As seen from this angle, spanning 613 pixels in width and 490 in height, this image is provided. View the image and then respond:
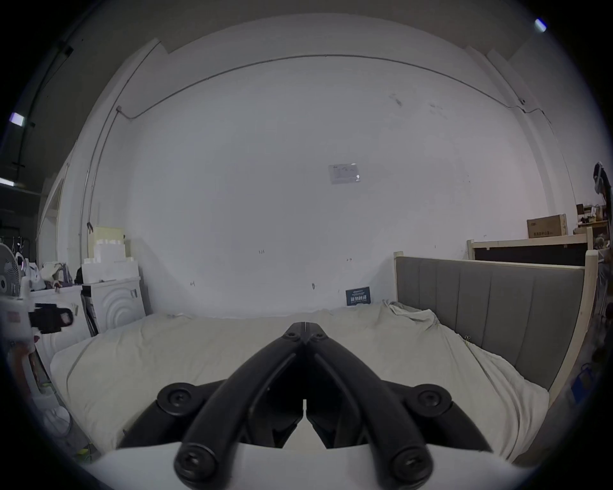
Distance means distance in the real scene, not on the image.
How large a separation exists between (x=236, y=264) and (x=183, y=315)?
24.09 inches

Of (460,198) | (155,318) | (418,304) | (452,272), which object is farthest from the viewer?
(460,198)

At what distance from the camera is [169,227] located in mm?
1290

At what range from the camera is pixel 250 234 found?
1267 mm

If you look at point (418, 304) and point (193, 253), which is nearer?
point (418, 304)

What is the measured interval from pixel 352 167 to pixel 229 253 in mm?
1136

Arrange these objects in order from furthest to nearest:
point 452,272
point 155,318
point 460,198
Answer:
1. point 460,198
2. point 155,318
3. point 452,272

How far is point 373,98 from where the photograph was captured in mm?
1287

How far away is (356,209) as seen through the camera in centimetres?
125.6

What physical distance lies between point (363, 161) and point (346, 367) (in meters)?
1.454

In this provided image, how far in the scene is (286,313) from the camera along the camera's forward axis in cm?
123.8

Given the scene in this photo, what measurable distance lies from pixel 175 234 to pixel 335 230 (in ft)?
4.327

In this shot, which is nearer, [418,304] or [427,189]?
[418,304]

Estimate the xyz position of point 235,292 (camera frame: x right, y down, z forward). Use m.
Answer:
(-0.526, 0.349, 1.251)

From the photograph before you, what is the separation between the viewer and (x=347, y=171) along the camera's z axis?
4.156 ft

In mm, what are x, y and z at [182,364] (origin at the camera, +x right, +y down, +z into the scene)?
(-515, 494, 523)

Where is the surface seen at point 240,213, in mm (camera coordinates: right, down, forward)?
(-490, -233, 1274)

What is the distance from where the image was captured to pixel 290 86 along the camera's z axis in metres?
1.301

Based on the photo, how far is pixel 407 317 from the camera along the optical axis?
759 mm

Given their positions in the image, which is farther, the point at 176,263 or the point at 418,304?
the point at 176,263

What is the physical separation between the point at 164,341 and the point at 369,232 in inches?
58.21

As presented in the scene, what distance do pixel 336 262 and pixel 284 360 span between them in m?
1.198

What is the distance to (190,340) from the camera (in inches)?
29.85
